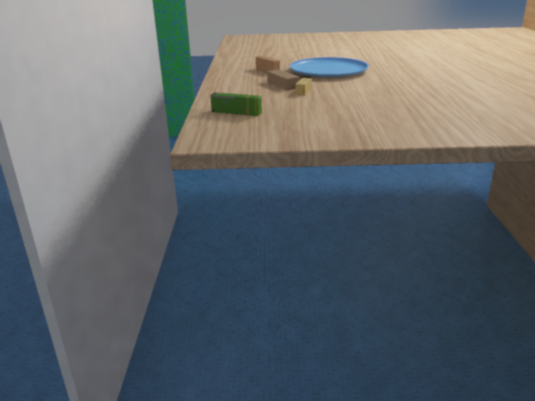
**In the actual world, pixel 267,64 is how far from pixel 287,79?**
Roughly 18.7 centimetres

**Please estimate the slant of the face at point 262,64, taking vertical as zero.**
Roughly 0 degrees

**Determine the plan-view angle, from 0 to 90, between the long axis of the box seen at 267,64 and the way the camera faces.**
Roughly 35 degrees

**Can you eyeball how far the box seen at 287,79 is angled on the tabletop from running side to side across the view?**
Roughly 61 degrees

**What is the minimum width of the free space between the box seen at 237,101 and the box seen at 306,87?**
Roughly 15.3 centimetres

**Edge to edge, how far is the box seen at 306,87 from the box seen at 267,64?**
Roughly 16.1 centimetres

